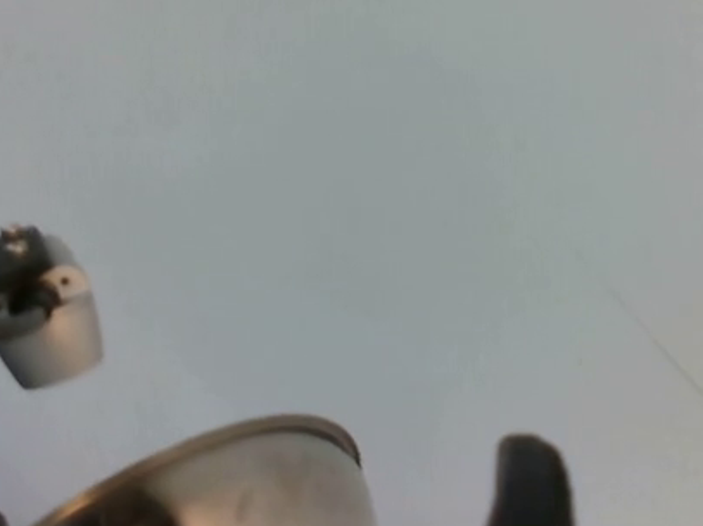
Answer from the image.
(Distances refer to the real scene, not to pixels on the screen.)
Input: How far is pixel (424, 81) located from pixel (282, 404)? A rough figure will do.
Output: Around 9 inches
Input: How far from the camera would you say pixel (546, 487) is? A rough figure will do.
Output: Around 4 inches
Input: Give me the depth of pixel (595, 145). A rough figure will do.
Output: Around 19 inches
